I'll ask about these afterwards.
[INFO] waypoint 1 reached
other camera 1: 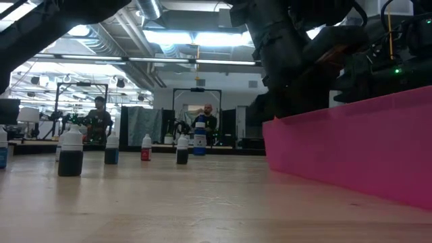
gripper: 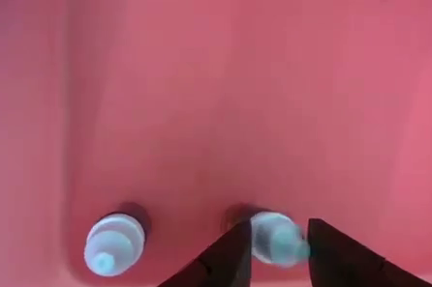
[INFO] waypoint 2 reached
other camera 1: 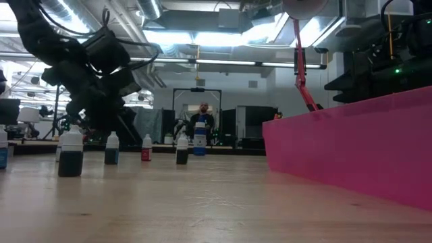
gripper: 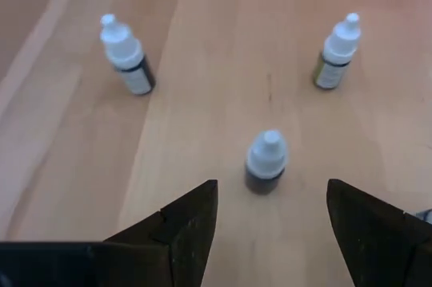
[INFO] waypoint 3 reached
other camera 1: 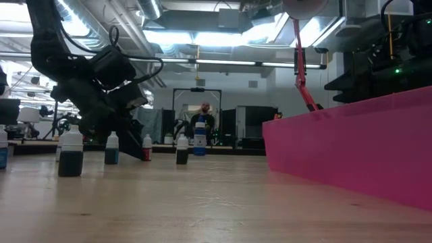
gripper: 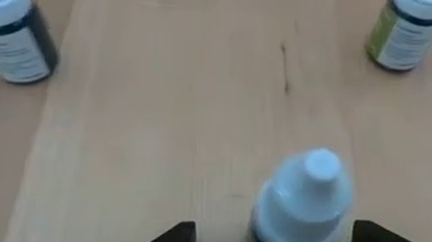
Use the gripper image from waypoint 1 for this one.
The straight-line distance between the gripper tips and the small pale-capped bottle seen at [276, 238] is 13mm.
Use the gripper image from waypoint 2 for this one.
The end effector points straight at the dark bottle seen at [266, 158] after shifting 4mm left and 14mm up.
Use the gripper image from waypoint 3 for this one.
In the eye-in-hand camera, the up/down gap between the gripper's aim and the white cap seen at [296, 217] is 19mm up.
